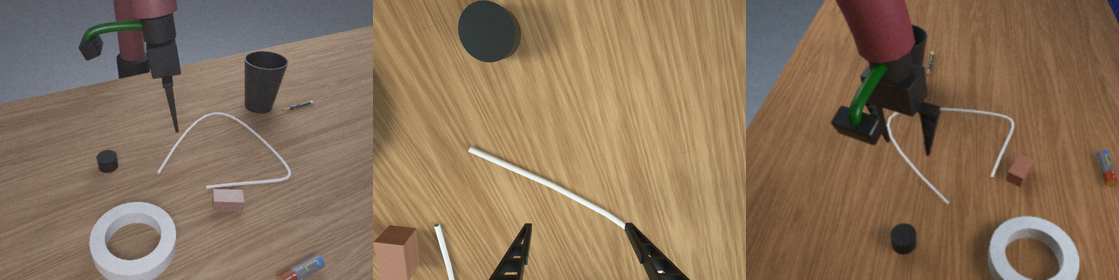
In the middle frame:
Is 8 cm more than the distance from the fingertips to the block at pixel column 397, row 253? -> no
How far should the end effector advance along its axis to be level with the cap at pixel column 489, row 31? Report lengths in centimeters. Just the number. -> 0.9
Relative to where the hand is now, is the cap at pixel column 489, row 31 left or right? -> left
